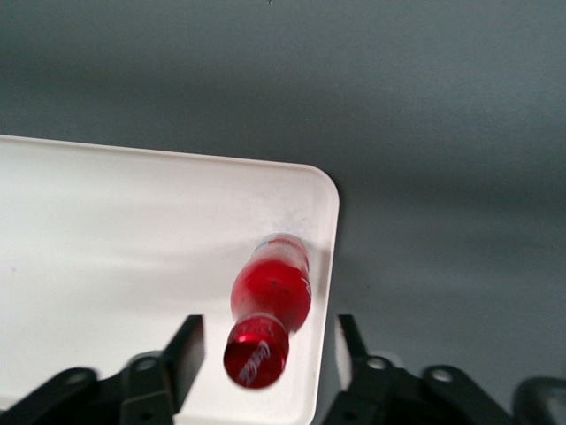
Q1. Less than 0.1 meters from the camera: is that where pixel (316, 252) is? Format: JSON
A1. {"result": false}

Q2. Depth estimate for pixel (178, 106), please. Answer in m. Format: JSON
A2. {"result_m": 0.32}

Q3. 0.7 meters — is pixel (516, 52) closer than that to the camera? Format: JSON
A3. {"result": true}

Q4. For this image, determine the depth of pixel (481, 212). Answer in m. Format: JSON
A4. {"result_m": 0.32}

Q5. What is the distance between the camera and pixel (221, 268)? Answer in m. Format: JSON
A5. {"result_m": 0.33}

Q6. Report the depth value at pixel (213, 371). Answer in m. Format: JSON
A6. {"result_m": 0.34}

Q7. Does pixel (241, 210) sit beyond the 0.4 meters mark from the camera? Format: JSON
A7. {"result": false}

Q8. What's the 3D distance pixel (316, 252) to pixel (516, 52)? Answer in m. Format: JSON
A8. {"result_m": 0.26}

